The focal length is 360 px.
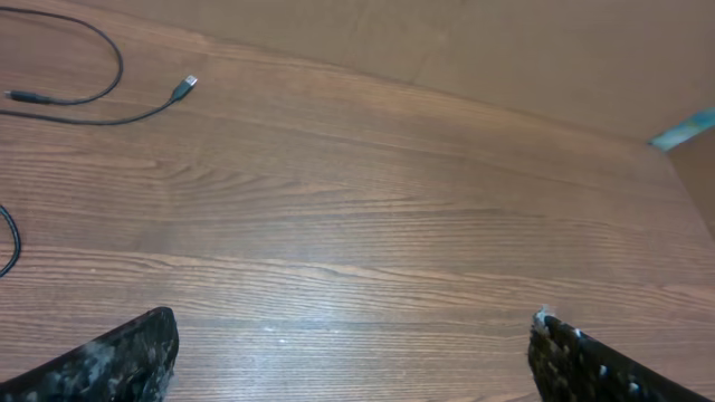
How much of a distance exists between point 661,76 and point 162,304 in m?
0.961

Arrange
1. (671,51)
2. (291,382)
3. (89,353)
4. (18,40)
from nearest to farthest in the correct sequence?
(89,353) < (291,382) < (18,40) < (671,51)

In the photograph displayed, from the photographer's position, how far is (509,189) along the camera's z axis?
66.3cm

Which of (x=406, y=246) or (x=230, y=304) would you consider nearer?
(x=230, y=304)

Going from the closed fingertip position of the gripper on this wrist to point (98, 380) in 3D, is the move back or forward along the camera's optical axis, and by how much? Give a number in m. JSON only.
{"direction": "back", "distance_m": 0.028}

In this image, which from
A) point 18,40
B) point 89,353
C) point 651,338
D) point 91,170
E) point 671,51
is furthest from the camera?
point 671,51

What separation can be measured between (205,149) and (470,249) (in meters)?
0.417

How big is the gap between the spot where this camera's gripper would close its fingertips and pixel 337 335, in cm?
36.4

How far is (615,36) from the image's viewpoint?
2.083 feet

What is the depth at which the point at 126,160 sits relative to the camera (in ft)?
1.463

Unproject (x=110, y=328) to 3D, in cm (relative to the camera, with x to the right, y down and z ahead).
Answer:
(-25.0, 12.8, 36.0)

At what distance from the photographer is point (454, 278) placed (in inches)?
20.89

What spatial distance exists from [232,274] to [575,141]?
780 mm

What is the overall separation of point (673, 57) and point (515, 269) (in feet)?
1.731

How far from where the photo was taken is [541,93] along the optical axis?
0.746m

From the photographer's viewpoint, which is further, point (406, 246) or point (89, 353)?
point (406, 246)

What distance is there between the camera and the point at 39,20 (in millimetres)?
494

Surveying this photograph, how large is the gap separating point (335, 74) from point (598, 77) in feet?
1.725

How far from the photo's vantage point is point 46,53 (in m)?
0.476

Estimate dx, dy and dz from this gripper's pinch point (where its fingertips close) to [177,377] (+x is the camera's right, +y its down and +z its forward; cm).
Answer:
(-18.1, 14.3, 26.6)

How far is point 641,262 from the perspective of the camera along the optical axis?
27.45 inches

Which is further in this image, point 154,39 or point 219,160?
point 154,39

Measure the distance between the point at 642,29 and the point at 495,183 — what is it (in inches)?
14.43

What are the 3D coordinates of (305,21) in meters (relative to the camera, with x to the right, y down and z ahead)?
(-0.086, -0.289, 0.581)

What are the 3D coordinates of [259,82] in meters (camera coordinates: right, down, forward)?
(-0.158, -0.191, 0.578)

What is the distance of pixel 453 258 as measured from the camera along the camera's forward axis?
0.547 m

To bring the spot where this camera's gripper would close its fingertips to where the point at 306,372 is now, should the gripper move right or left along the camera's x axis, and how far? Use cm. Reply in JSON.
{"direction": "left", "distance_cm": 5.7}
